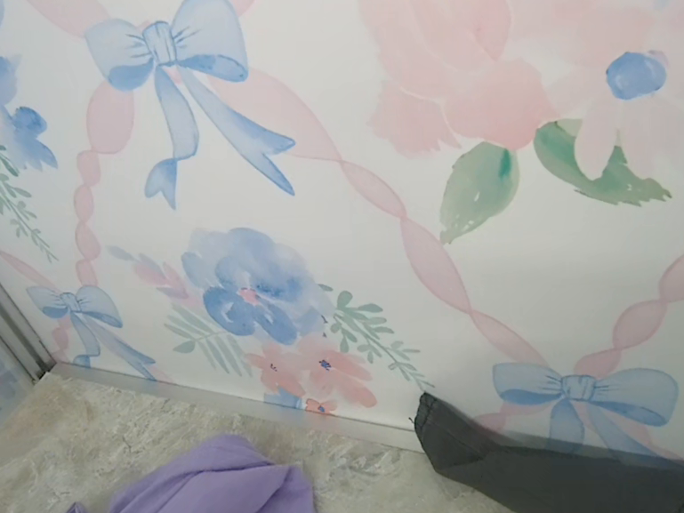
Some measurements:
Tell me if the spot at pixel (x=500, y=274) is beyond 210 millimeters from the camera. yes
Give me the depth of the spot at pixel (x=376, y=458). Use millimeters. 575
The spot at pixel (x=472, y=384) and the spot at pixel (x=600, y=358): which of them is farther from the lens? spot at pixel (x=472, y=384)
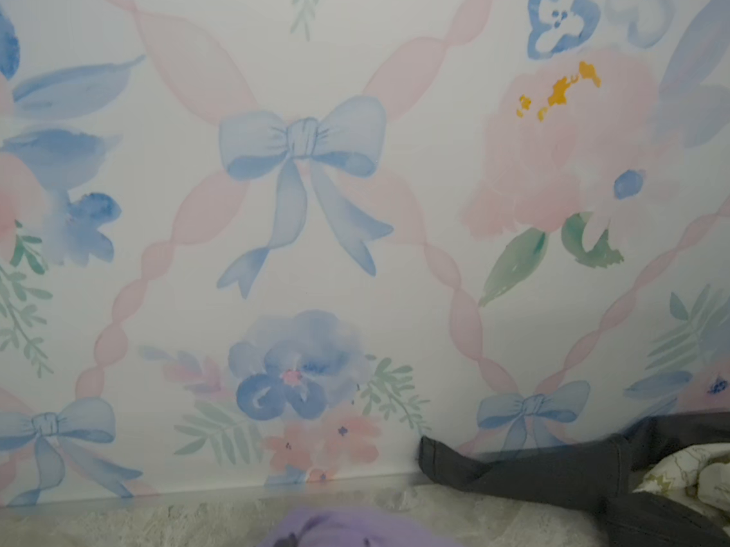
Tell me if the spot at pixel (x=104, y=486) is beyond 200 millimeters from the camera. yes
Give me the depth of the spot at pixel (x=574, y=509). Use millimeters. 512
The spot at pixel (x=366, y=430) and the spot at pixel (x=163, y=11): which of them is farther from the lens? spot at pixel (x=366, y=430)
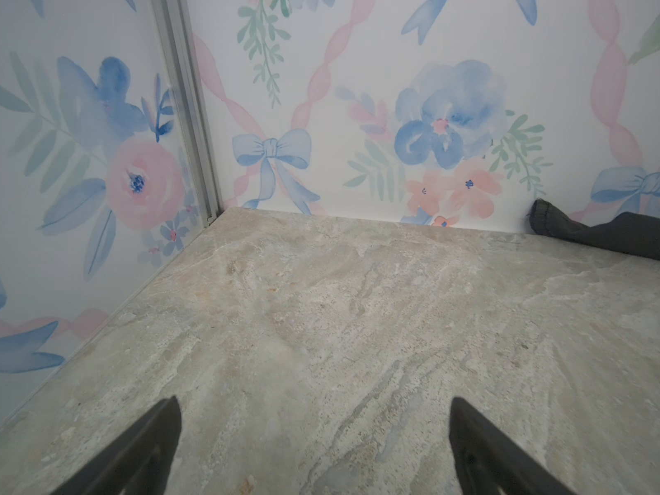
Tell me if the spot at pixel (x=11, y=286) is beyond 110 millimeters from the camera. yes
Give me the depth of the spot at pixel (x=154, y=246). Use millimeters. 410
The spot at pixel (x=487, y=90) and the spot at pixel (x=480, y=456): which of them is farther from the lens? spot at pixel (x=487, y=90)
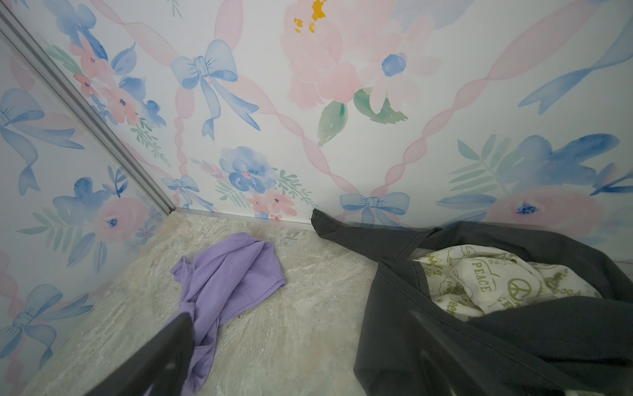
Tell me if the spot at pixel (x=498, y=208) is beyond 700 millimeters from the camera. no
Give me the depth of the spot at pixel (x=159, y=361). Use millimeters. 71
The spot at pixel (x=240, y=327) and the spot at pixel (x=222, y=193): which of them is farther from the lens? spot at pixel (x=222, y=193)
